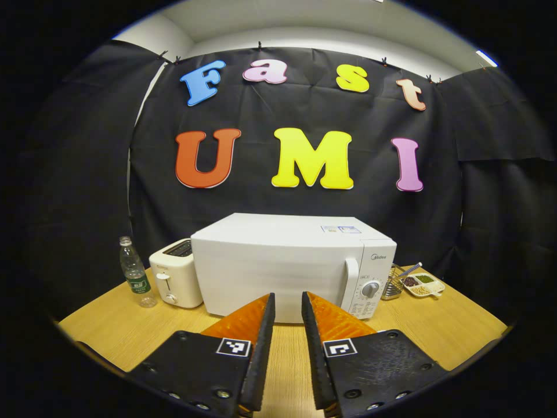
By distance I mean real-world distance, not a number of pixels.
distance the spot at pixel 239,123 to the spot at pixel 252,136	9.5 cm
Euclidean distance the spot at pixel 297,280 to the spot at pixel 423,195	76.6 cm
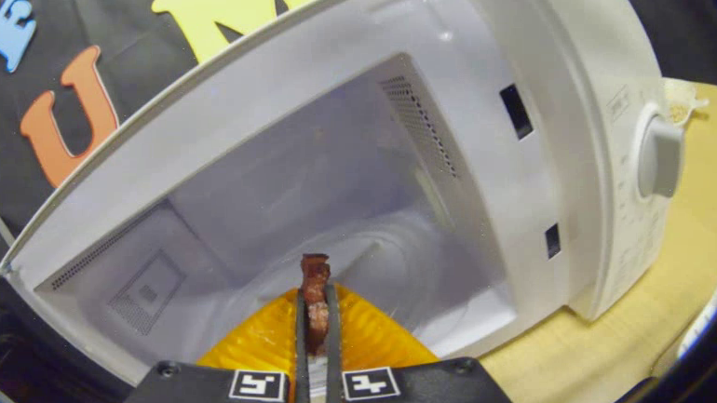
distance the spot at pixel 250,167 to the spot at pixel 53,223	28.3 cm
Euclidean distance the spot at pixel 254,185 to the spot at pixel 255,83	30.7 cm
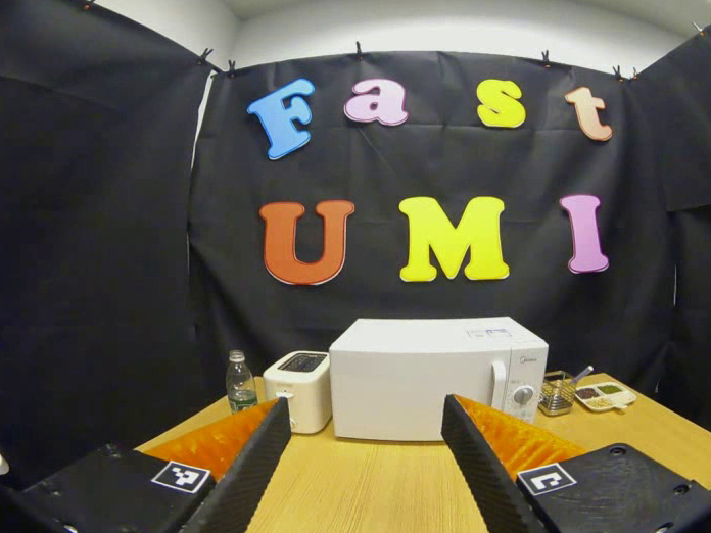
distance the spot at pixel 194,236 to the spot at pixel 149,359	46.5 cm
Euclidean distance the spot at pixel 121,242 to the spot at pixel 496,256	109.9 cm
